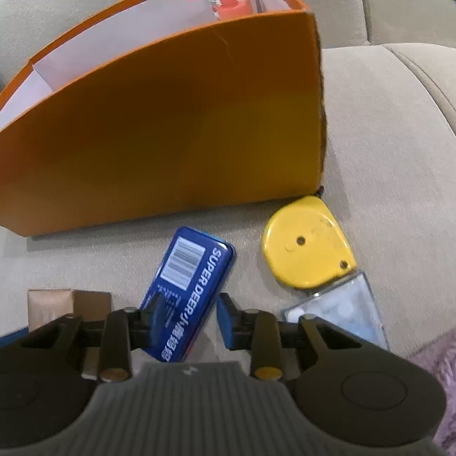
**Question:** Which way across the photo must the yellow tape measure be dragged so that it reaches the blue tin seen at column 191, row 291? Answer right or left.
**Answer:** left

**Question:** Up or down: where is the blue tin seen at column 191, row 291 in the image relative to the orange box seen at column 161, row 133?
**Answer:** down

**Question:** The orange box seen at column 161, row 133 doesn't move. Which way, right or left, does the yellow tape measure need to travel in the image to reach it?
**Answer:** left

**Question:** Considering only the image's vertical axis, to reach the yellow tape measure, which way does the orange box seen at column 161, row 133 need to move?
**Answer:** down

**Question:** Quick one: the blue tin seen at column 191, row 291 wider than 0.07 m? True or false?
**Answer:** False

